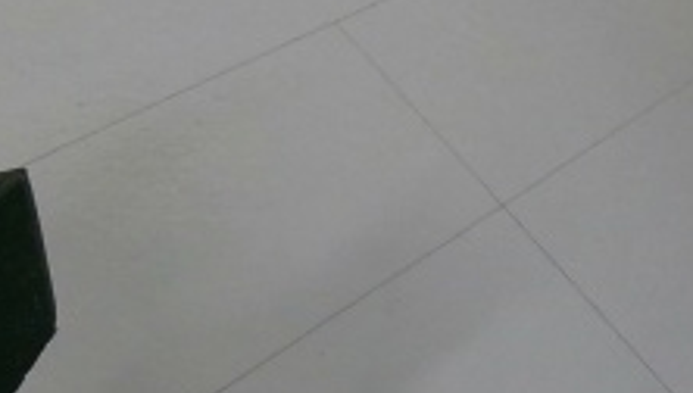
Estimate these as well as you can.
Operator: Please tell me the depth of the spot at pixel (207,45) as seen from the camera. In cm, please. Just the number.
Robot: 24.3
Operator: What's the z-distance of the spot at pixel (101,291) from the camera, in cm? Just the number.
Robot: 19.1
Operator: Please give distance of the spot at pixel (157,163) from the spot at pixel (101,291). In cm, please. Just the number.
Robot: 4.6
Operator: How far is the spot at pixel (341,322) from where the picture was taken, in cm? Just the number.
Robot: 19.4
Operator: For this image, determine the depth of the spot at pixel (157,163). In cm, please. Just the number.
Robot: 21.6
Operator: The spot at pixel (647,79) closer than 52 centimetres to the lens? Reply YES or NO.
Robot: YES
